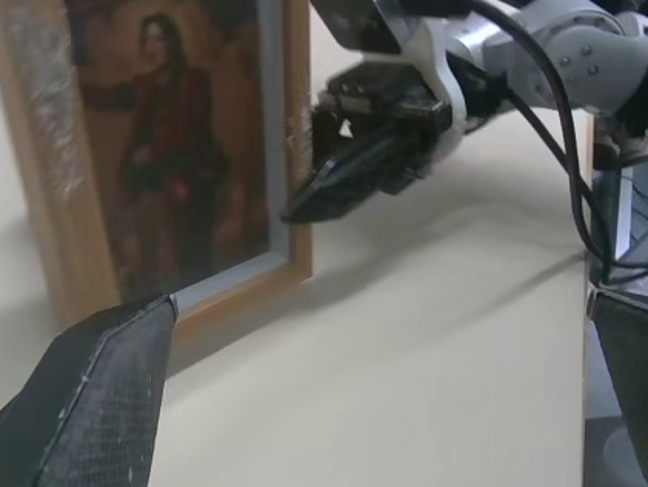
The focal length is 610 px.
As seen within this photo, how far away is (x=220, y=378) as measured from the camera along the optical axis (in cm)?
24.4

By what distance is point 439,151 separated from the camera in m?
0.301

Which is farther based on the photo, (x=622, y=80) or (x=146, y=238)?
(x=622, y=80)

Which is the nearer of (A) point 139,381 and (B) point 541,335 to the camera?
(A) point 139,381

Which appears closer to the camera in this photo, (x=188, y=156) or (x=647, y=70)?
(x=188, y=156)

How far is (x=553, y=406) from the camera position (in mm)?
281

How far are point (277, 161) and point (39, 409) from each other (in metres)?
0.201

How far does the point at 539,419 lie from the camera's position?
10.79 inches

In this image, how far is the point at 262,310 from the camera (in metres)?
0.270

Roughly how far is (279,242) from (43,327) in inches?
4.09

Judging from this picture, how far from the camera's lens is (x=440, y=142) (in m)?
0.294

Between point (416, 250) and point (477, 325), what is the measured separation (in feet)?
0.165

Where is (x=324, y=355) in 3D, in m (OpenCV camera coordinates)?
(0.000, 0.049, 0.265)

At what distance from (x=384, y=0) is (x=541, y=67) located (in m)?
0.092

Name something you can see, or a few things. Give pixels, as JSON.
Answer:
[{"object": "table", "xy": [411, 480]}]

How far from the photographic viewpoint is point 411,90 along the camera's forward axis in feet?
0.936

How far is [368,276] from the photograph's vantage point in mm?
300

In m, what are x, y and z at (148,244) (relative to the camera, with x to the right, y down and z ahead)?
(-0.066, 0.000, 0.228)
